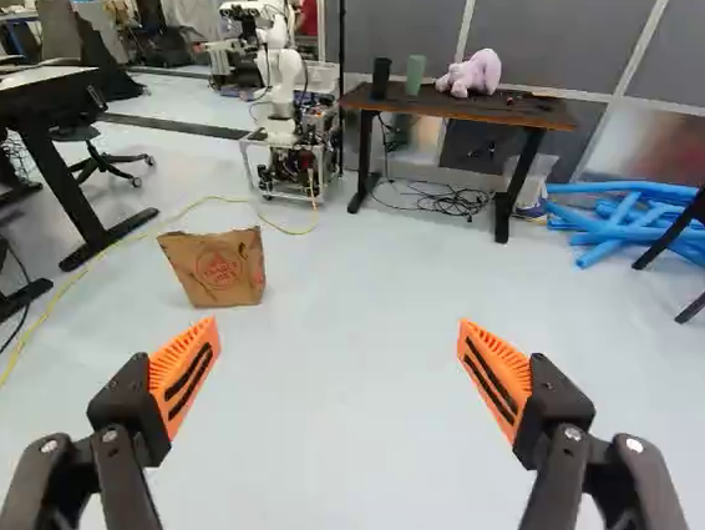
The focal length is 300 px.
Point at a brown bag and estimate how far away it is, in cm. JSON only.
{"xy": [218, 268], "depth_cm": 122.2}
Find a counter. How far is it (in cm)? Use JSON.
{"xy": [434, 104], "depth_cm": 143.2}
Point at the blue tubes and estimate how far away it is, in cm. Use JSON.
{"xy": [633, 217], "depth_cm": 155.3}
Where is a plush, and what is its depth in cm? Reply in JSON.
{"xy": [471, 72], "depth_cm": 148.8}
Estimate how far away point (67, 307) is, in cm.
129.2
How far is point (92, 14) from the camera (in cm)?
500.9
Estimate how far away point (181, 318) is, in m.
1.245
